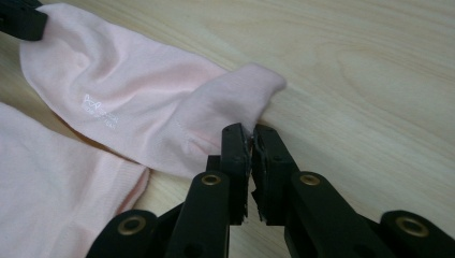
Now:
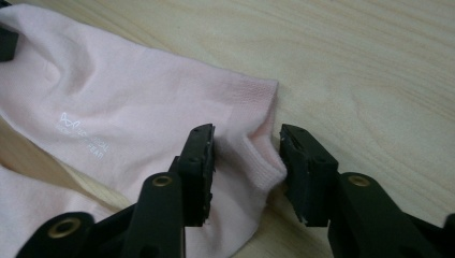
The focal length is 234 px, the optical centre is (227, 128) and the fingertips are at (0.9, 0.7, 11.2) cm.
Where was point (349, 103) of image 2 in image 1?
[334, 65]
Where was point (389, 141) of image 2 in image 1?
[367, 92]
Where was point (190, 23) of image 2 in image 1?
[198, 11]
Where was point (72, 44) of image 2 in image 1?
[103, 39]
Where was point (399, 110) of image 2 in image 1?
[376, 67]
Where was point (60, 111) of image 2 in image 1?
[84, 92]
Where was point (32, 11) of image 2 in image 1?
[70, 9]
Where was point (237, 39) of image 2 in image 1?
[238, 21]
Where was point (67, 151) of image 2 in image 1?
[90, 128]
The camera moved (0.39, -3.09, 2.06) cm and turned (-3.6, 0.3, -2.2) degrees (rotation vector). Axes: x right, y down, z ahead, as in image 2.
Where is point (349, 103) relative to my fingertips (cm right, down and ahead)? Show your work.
Same point in image 1: (334, 65)
Lens distortion: small
With the camera's turn undone = (334, 65) rotated by (3.6, -0.3, 2.2) degrees = (337, 53)
Disparity in y = 53 - 103 = -50 px
Pixels from centre = 53 - 128 = -75 px
Depth = (focal length * move down - pixels from centre * move ahead) / disparity = (234 * (-3.09) - (-75) * 2.06) / (-50) = (-723.06 - (-154.5)) / (-50) = -568.56 / (-50) = 11.4 cm
Right of the camera = (x - centre x) * depth / focal length = (349 - 227) * 11.4 / 234 = 5.9 cm
Down from the camera = (y - centre y) * depth / focal length = (103 - 128) * 11.4 / 234 = -1.2 cm
Offset = (right, down, depth) - fingertips = (5.9, -1.2, 11.4) - (0.9, 0.7, 11.2) = (5.0, -1.9, 0.2) cm
Between the fingers? no
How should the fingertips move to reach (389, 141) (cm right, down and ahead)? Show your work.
Same point in image 1: (367, 92)
Lens distortion: small
With the camera's turn undone = (367, 92) rotated by (3.6, -0.3, 2.2) degrees = (368, 82)
Disparity in y = 82 - 141 = -59 px
Pixels from centre = 82 - 128 = -46 px
Depth = (focal length * move down - pixels from centre * move ahead) / disparity = (234 * (-3.09) - (-46) * 2.06) / (-59) = (-723.06 - (-94.76)) / (-59) = -628.3 / (-59) = 10.6 cm
Right of the camera = (x - centre x) * depth / focal length = (389 - 227) * 10.6 / 234 = 7.3 cm
Down from the camera = (y - centre y) * depth / focal length = (141 - 128) * 10.6 / 234 = 0.6 cm
Offset = (right, down, depth) - fingertips = (7.3, 0.6, 10.6) - (0.9, 0.7, 11.2) = (6.4, -0.1, -0.6) cm
Between the fingers? no
